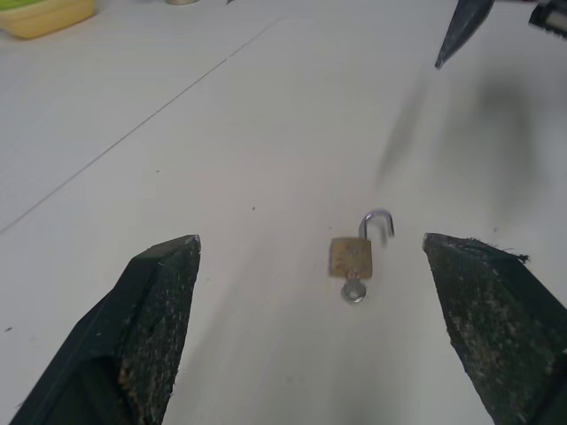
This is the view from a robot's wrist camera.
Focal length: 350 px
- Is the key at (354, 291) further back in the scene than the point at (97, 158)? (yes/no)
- no
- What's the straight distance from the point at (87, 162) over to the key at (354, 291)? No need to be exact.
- 24 cm
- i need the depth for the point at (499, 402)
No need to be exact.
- 7 cm
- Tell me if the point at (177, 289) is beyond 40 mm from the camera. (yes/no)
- yes
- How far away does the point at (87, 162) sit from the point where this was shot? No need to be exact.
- 29 cm
